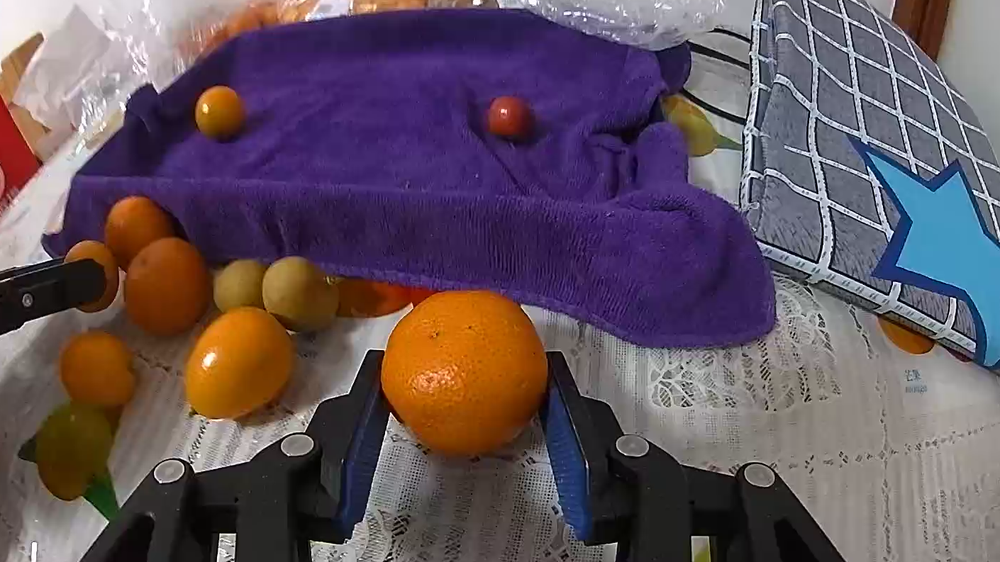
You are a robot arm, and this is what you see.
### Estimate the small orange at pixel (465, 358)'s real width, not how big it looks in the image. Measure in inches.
1.5 in

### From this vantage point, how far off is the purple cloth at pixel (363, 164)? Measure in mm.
210 mm

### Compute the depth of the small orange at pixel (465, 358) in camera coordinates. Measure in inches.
3.7 in

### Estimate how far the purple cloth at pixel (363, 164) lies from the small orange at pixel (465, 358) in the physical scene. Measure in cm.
14.2 cm

